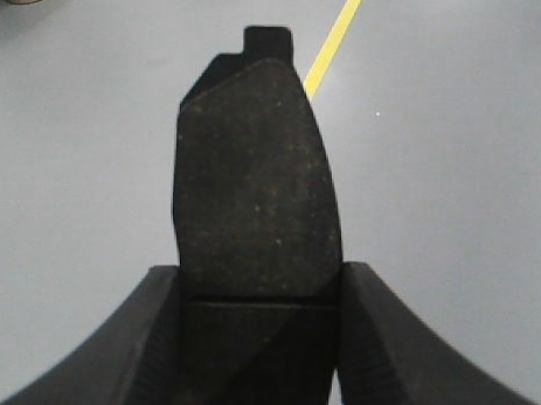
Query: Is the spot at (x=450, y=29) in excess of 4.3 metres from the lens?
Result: No
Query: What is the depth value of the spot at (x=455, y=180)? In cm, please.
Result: 152.9 centimetres
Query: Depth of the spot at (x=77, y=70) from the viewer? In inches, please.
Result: 81.1 inches
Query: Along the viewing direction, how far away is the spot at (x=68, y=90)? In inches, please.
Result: 77.6 inches
